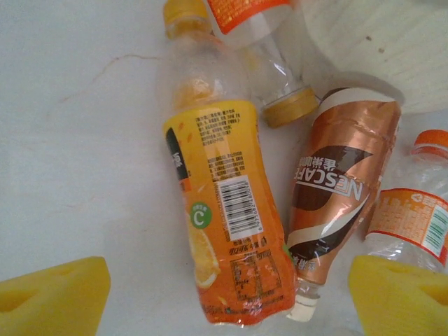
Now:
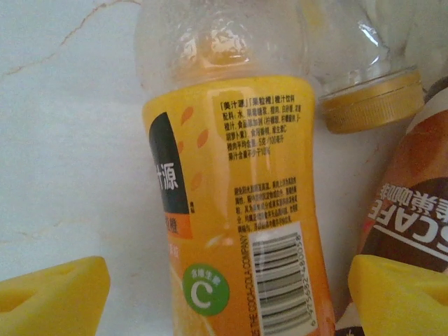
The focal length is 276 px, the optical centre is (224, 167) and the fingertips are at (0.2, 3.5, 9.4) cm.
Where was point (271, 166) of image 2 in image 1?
[225, 146]
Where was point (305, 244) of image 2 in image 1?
[251, 187]
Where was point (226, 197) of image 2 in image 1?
[204, 164]
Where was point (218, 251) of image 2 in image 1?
[204, 193]
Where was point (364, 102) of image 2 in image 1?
[284, 108]
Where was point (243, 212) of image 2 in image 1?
[214, 171]
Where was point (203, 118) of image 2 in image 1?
[188, 127]
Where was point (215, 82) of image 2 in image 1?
[192, 107]
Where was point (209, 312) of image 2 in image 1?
[203, 226]
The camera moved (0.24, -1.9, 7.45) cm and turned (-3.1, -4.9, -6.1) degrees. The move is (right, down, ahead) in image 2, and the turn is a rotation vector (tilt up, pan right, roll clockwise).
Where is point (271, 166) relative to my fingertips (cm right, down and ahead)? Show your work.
Same point in image 1: (225, 146)
Lens distortion: small
Without the rotation = (225, 146) rotated by (3.1, 4.9, 6.1) degrees = (252, 132)
Shift in y = 132 - 166 = -34 px
Pixels from centre = 132 - 167 = -35 px
Depth = (focal length * move down - pixels from centre * move ahead) / shift = (276 * (-1.9) - (-35) * 7.45) / (-34) = (-524.4 - (-260.75)) / (-34) = -263.65 / (-34) = 7.8 cm
Right of the camera = (x - centre x) * depth / focal length = (271 - 224) * 7.8 / 276 = 1.3 cm
Down from the camera = (y - centre y) * depth / focal length = (166 - 167) * 7.8 / 276 = 0.0 cm
From the fingertips = (right, down, depth) - fingertips = (1.3, 0.0, 7.8) - (0.2, 3.5, 9.4) = (1.1, -3.5, -1.6) cm
Is that point where the fingertips would close? no
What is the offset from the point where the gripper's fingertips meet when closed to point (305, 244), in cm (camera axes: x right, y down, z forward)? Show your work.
Same point in image 1: (251, 187)
Lens distortion: small
Without the rotation = (251, 187) rotated by (3.1, 4.9, 6.1) degrees = (273, 176)
Shift in y = 176 - 244 = -68 px
Pixels from centre = 176 - 167 = 9 px
Depth = (focal length * move down - pixels from centre * move ahead) / shift = (276 * (-1.9) - 9 * 7.45) / (-68) = (-524.4 - 67.05) / (-68) = -591.45 / (-68) = 8.7 cm
Right of the camera = (x - centre x) * depth / focal length = (305 - 224) * 8.7 / 276 = 2.6 cm
Down from the camera = (y - centre y) * depth / focal length = (244 - 167) * 8.7 / 276 = 2.4 cm
From the fingertips = (right, down, depth) - fingertips = (2.6, 2.4, 8.7) - (0.2, 3.5, 9.4) = (2.4, -1.1, -0.7) cm
Is that point where the fingertips would close? maybe
